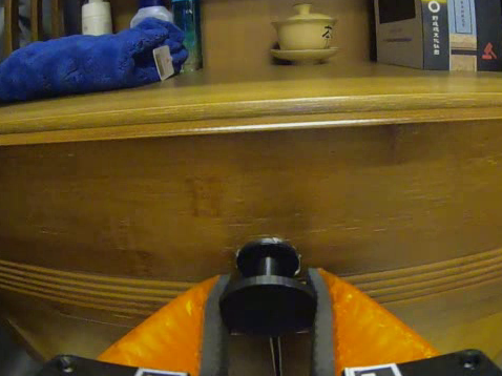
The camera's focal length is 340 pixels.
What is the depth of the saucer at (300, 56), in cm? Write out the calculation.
Physical size ~ 7.4 cm
Opposite edges: (274, 56), (333, 54)
Size in the image = sqrt((333 - 274)**2 + (56 - 54)**2) = 59 px
Depth = focal length * physical size / size in the image = 340 * 7.4 / 59 = 42.6 cm
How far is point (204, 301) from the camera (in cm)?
12.9
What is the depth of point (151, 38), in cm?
30.2
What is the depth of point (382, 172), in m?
0.16
